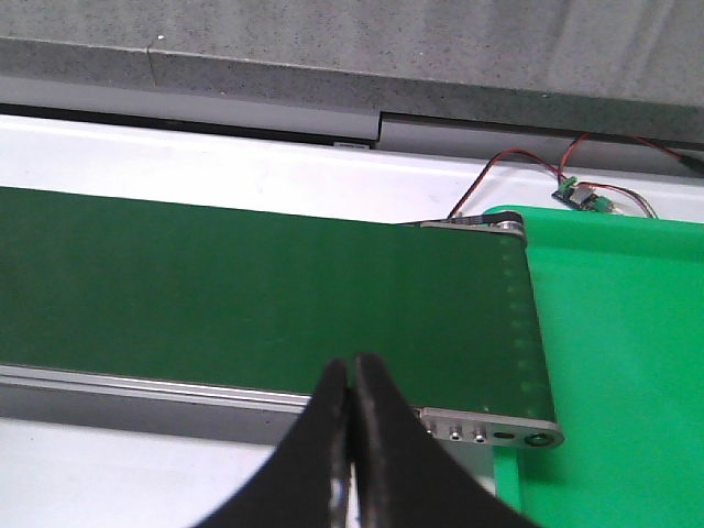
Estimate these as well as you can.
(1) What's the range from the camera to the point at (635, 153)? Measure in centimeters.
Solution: 56.2
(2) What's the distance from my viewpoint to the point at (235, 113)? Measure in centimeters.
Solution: 57.3
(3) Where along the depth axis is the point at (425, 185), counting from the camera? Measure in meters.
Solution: 0.545
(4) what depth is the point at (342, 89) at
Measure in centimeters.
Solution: 51.8
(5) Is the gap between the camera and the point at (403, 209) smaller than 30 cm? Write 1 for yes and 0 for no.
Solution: 0
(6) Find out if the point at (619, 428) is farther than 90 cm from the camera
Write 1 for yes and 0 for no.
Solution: 0
